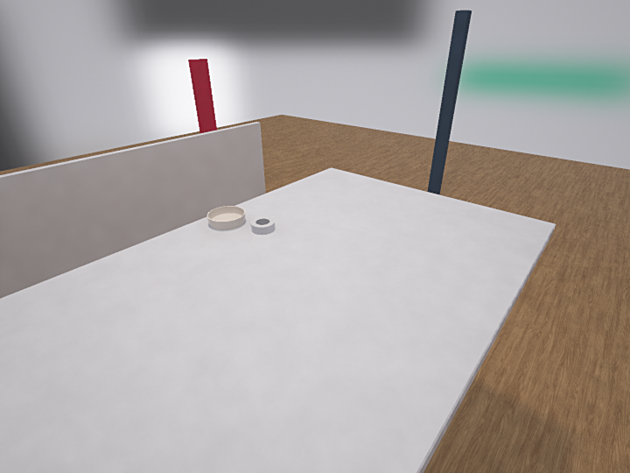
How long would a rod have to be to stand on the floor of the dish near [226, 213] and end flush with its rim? 2 cm
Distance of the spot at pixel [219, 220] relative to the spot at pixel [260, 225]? 12 cm
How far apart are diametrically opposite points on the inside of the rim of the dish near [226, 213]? 8 cm
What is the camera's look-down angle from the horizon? 29°
